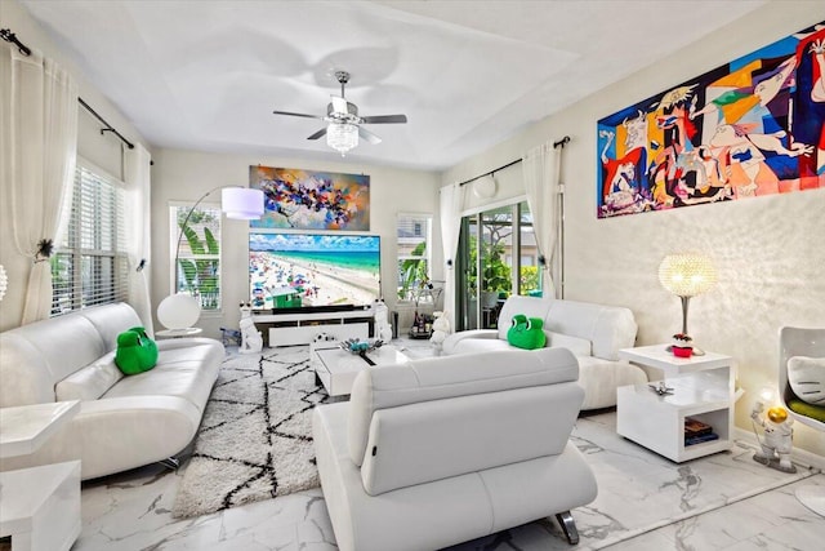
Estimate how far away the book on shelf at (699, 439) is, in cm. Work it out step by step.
Edge pixels: (684, 441), (718, 435)
Real span ≈ 21.6 cm
Apparent span = sqrt((718 - 684)^2 + (441 - 435)^2) = 35 px
Focal length ≈ 390 px
Depth = focal length * real span / apparent span = 390 * 21.6 / 35 = 240.7 cm
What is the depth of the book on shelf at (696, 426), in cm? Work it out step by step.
Edge pixels: (684, 428), (712, 428)
Real span ≈ 18.0 cm
Apparent span = 712 - 684 = 28 px
Depth = focal length * real span / apparent span = 390 * 18.0 / 28 = 250.7 cm
